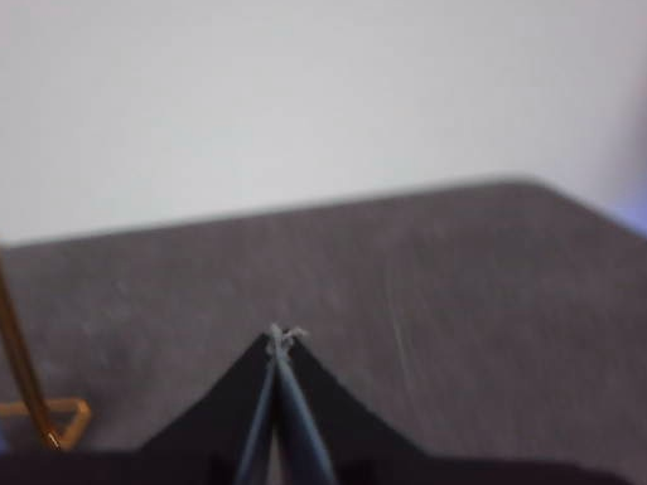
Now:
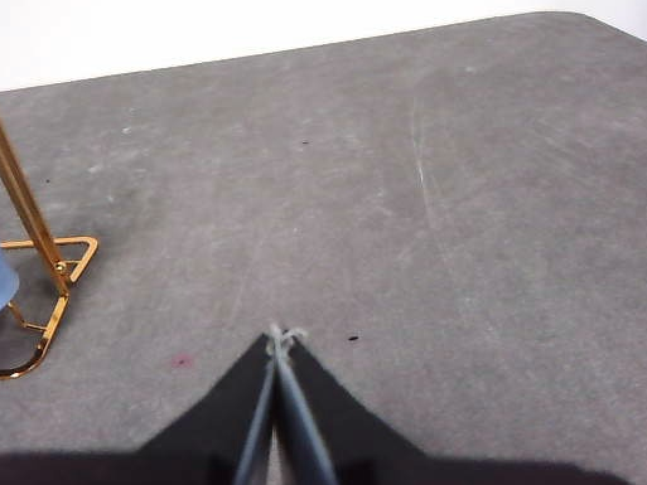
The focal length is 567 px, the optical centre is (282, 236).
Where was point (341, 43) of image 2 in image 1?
[322, 205]
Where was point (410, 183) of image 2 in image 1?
[387, 345]
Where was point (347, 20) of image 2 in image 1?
[328, 185]
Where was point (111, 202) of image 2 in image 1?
[104, 363]
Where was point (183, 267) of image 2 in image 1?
hidden
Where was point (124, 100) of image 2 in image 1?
[121, 258]
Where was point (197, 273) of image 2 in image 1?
hidden
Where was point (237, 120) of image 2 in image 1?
[227, 279]
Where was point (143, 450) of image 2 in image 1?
on the gripper
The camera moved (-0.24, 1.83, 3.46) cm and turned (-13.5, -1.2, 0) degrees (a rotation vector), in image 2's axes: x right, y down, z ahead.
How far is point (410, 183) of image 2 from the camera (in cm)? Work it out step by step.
Same point in image 1: (387, 345)
Lens distortion: small
Without the rotation = (387, 345) rotated by (13.5, 1.2, 0) degrees = (397, 210)
Parallax in y = 210 - 183 = 27 px
Pixels from centre = 210 - 236 = -26 px
Depth = (focal length * move down - pixels from centre * move ahead) / parallax = (567 * 1.83 - (-26) * 3.46) / 27 = (1037.61 - (-89.96)) / 27 = 1127.57 / 27 = 41.8 cm
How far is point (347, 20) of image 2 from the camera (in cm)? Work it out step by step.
Same point in image 1: (328, 185)
Lens distortion: small
Without the rotation = (328, 185) rotated by (13.5, 1.2, 0) degrees = (343, 44)
Parallax in y = 44 - 20 = 24 px
Pixels from centre = 44 - 236 = -192 px
Depth = (focal length * move down - pixels from centre * move ahead) / parallax = (567 * 1.83 - (-192) * 3.46) / 24 = (1037.61 - (-664.32)) / 24 = 1701.93 / 24 = 70.9 cm
